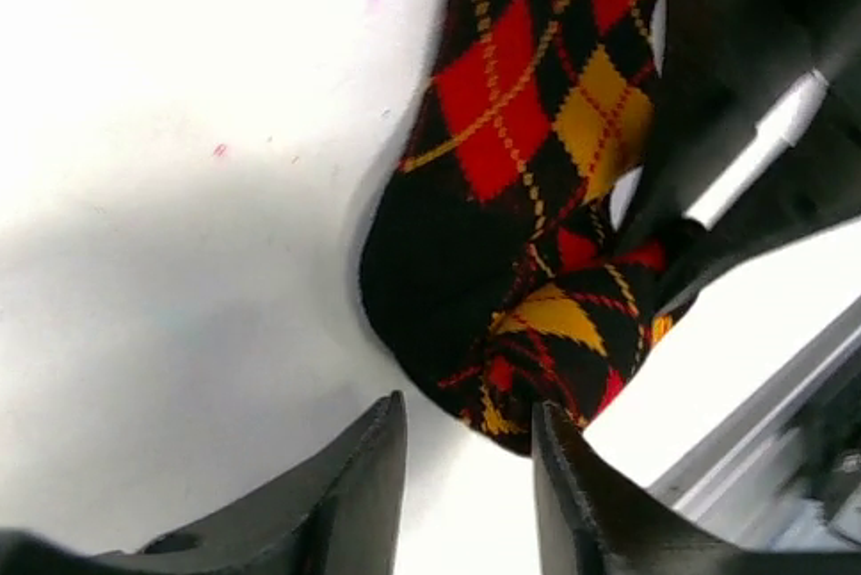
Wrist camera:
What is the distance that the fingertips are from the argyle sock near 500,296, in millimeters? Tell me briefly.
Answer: The gap from the gripper tips to the argyle sock near 500,296 is around 48 millimeters.
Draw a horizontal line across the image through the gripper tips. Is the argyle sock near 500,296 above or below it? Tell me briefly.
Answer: In the image, the argyle sock near 500,296 is above the gripper tips.
